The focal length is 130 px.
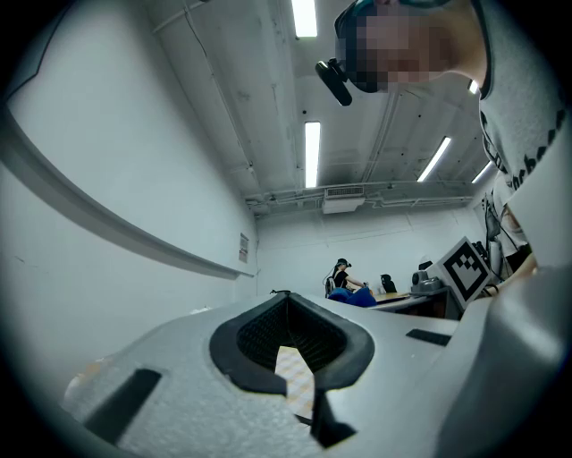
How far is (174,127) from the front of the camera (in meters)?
0.994

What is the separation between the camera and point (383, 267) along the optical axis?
2.753 metres

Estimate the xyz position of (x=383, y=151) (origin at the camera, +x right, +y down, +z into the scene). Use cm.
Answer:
(220.7, -168.4, 240.8)

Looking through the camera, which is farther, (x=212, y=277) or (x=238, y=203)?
(x=238, y=203)

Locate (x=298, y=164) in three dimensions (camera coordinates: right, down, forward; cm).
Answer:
(23.4, -117.6, 240.3)

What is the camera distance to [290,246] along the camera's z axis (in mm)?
3249

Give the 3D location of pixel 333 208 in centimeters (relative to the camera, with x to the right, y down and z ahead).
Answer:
(116.8, -42.6, 315.0)

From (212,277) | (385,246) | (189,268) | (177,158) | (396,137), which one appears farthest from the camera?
(385,246)

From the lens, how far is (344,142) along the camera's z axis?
219.9 cm

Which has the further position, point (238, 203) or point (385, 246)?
point (385, 246)

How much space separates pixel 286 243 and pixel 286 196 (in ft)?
3.800

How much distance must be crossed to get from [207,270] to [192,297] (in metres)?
0.441

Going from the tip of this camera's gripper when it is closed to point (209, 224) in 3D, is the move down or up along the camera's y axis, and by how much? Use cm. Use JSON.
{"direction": "up", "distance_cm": 8.4}

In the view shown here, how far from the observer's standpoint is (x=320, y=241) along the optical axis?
3219 mm

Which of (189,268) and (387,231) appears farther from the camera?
(387,231)

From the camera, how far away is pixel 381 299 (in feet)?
5.903

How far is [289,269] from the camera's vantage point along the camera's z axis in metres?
3.020

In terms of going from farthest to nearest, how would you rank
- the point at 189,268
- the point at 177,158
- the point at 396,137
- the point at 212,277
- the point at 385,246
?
1. the point at 385,246
2. the point at 396,137
3. the point at 212,277
4. the point at 189,268
5. the point at 177,158

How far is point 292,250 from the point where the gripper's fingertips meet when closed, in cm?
314.4

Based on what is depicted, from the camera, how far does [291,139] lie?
1933 mm

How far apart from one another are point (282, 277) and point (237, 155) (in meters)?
2.640

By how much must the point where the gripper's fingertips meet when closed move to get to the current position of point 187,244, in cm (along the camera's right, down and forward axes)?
(-102.1, 13.5, 109.5)

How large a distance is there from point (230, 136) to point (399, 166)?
12.982 ft

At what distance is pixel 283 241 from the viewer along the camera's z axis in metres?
3.325

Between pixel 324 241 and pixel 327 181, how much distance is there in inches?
57.24

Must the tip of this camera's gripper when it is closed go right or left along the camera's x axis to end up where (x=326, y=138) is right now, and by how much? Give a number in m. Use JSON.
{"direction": "right", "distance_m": 0.731}

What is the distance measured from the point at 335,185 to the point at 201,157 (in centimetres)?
236.6
